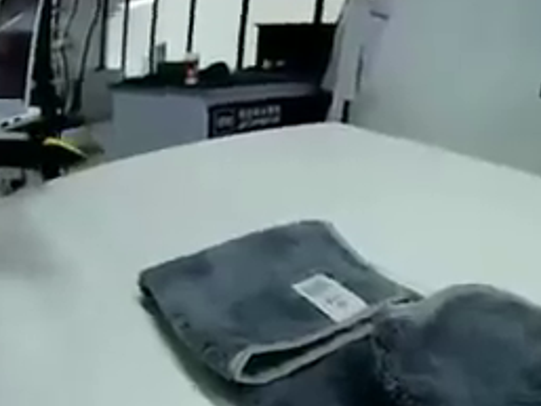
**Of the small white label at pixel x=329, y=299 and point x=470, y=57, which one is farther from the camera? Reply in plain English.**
Point x=470, y=57 lies farther out.

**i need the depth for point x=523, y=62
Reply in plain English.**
It's roughly 2.21 m from the lens.

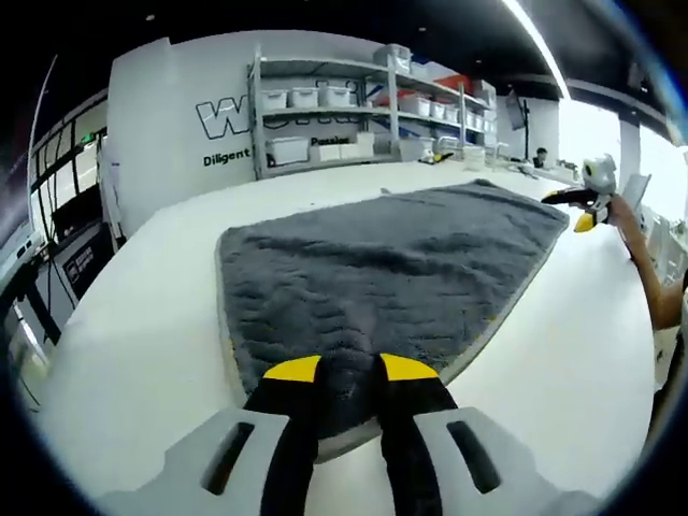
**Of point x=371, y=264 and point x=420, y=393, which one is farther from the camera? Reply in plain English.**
Point x=371, y=264 lies farther out.

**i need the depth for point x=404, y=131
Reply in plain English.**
It's roughly 3.16 m from the lens.

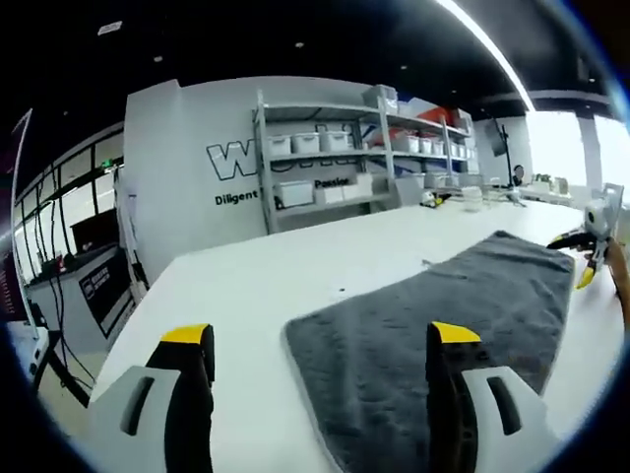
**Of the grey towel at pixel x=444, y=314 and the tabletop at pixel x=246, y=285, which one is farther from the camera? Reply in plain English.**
The tabletop lies farther out.

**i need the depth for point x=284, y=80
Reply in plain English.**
It's roughly 2.31 m from the lens.

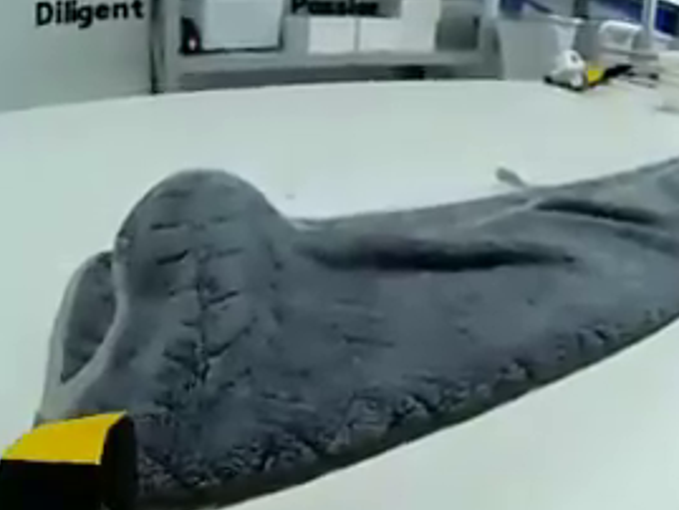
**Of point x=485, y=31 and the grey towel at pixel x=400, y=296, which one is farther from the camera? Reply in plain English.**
Point x=485, y=31 lies farther out.

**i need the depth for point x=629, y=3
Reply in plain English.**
It's roughly 3.54 m from the lens.

